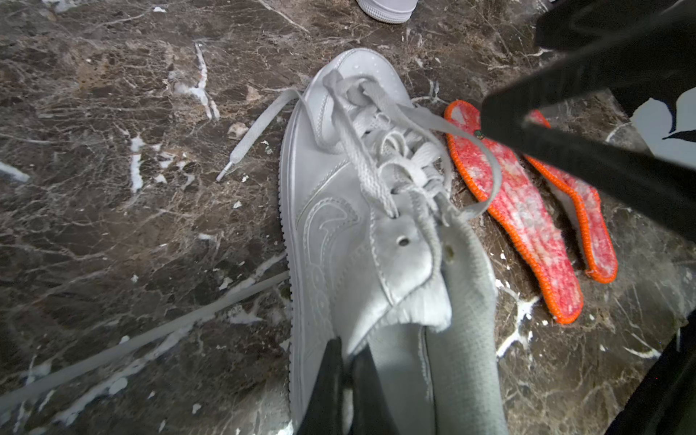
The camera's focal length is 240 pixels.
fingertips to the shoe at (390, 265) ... 0.040 meters
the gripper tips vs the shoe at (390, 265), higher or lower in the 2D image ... lower
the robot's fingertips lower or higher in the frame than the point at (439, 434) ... higher
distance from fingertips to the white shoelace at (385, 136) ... 0.090 meters
